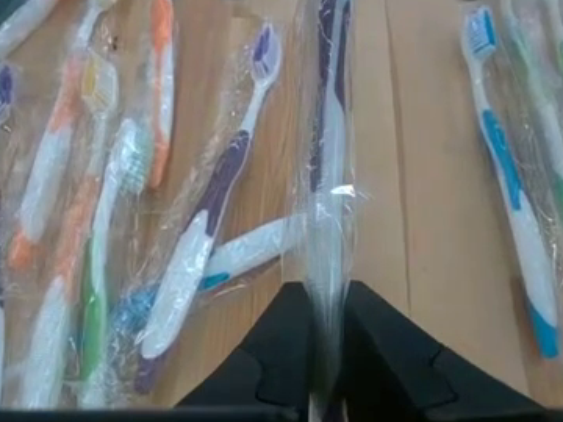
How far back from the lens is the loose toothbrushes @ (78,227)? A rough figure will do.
21cm
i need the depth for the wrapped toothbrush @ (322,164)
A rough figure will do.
11cm
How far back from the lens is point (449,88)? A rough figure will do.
26cm
